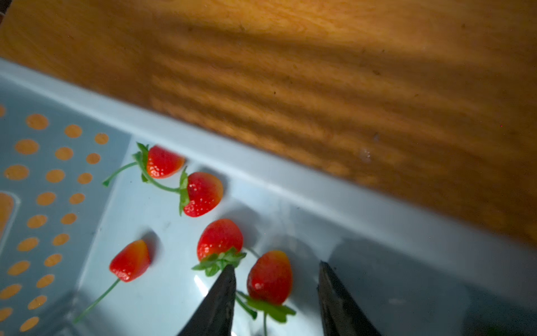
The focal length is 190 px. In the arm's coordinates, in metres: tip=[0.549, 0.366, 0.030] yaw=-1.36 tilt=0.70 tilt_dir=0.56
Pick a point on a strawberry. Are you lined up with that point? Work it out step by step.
Strawberry: at (270, 279)
Spot straight below the gripper: (270, 274)
Offset right in the image ≈ 0.001 m
Offset up in the image ≈ 0.000 m
Image right, in the arm's axes = (cos(yaw), sin(yaw)) = (cos(-1.36), sin(-1.36)) = (0.209, -0.978)
Image up, in the arm's axes = (-sin(yaw), cos(yaw)) = (0.978, 0.209)
Move = offset right · image right + offset up · image up = 0.001 · (0.209, -0.978) + 0.000 · (0.978, 0.209) = (0.000, -0.001) m
New position = tip + move = (0.549, 0.366) + (0.000, -0.001) = (0.549, 0.365) m
Length of the move = √(0.000² + (-0.001)²) = 0.001 m
Lined up (within 0.02 m)? 0.001 < 0.02, so yes
